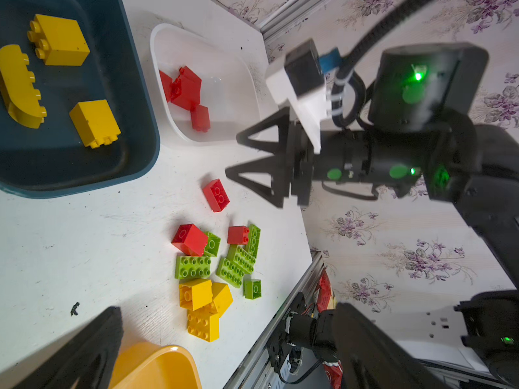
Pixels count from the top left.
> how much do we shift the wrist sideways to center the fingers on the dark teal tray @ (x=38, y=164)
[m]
left 0.198m
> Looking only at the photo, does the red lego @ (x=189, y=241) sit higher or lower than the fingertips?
higher
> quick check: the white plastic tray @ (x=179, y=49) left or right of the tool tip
left
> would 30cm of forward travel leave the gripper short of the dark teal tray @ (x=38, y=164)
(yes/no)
no
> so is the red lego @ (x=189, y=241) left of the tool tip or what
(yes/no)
yes
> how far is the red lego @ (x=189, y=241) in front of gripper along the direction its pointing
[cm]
19.6cm
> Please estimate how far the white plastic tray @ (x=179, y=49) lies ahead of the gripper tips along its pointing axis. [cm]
35.2cm
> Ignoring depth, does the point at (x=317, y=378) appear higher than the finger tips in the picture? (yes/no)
no
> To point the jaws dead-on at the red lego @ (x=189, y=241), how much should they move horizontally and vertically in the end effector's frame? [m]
left 0.061m, then down 0.119m
